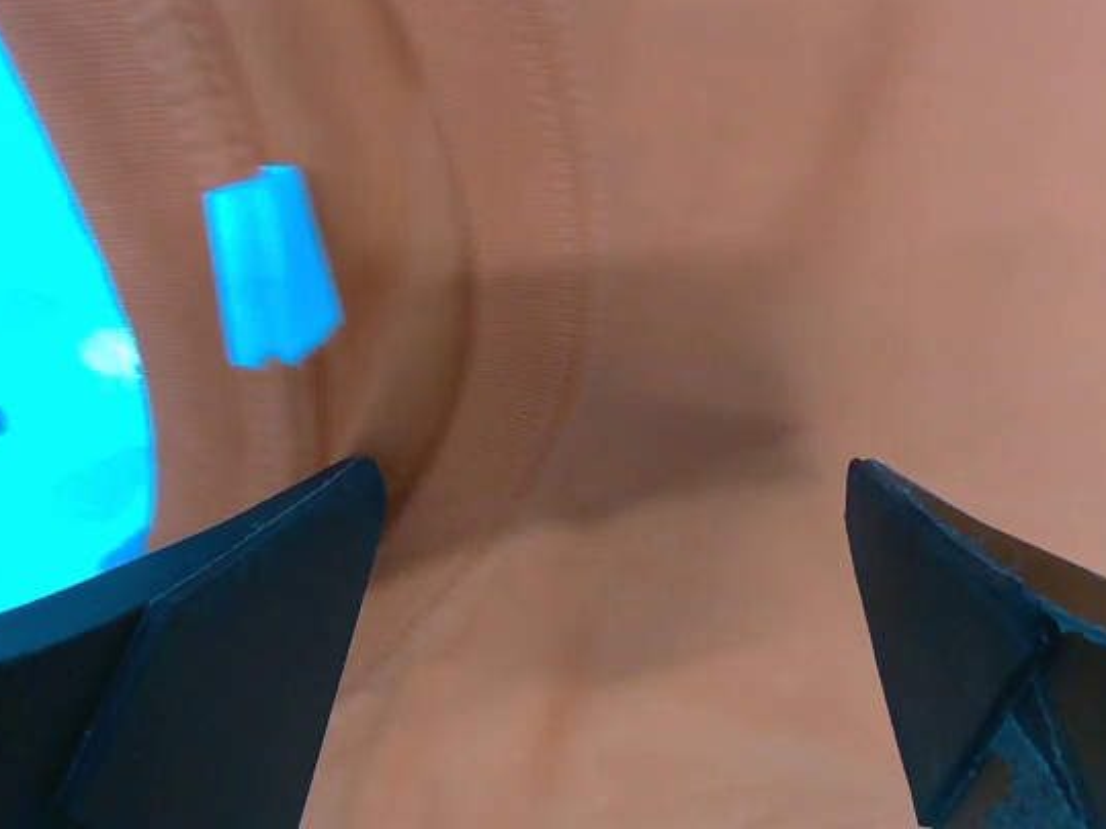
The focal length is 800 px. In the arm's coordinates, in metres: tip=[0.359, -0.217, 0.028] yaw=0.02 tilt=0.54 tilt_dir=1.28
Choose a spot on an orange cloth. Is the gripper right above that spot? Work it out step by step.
Orange cloth: at (744, 168)
Spot straight below the gripper: (599, 441)
Gap right in the picture ≈ 0.027 m
Gap up in the picture ≈ 0.053 m
Picture right, in the arm's axes = (cos(yaw), sin(yaw)) = (cos(0.02), sin(0.02)) = (1.000, 0.020)
Picture up, in the arm's axes = (-sin(yaw), cos(yaw)) = (-0.020, 1.000)
Move = gap right × picture right + gap up × picture up = 0.027 × (1.000, 0.020) + 0.053 × (-0.020, 1.000) = (0.026, 0.054) m
Goal = tip + move = (0.359, -0.217) + (0.026, 0.054) = (0.385, -0.163) m
Length of the move = √(0.026² + 0.054²) = 0.060 m
Lined up (within 0.02 m)? 0.060 ≥ 0.02, so no
